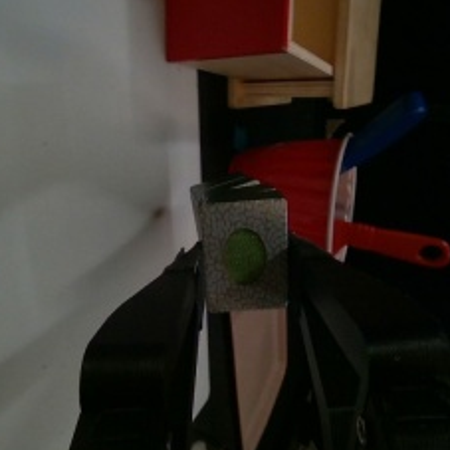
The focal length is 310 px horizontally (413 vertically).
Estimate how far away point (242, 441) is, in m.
0.421
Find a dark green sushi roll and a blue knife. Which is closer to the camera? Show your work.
Dark green sushi roll: at (244, 248), depth ~ 12.8 cm
Blue knife: at (381, 123), depth ~ 27.2 cm
Depths: 12.8 < 27.2
Answer: dark green sushi roll
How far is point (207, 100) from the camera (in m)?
0.277
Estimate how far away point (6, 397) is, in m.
0.155
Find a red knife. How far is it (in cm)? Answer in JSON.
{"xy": [401, 248], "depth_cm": 28.9}
